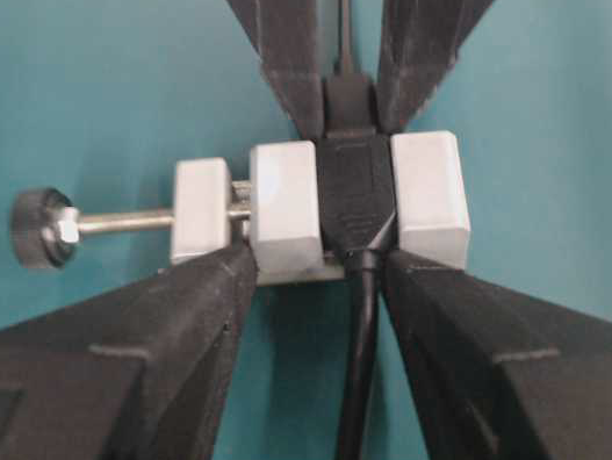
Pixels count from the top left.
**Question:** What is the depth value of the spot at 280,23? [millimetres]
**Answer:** 133 mm

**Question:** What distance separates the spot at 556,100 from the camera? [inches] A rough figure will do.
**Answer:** 8 in

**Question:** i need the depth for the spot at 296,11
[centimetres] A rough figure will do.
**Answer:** 13 cm

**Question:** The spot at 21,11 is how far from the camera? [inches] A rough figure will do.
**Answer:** 8 in

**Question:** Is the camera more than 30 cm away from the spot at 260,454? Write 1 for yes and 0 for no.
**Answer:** 0

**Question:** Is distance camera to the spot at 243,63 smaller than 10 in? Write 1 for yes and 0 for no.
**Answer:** 1

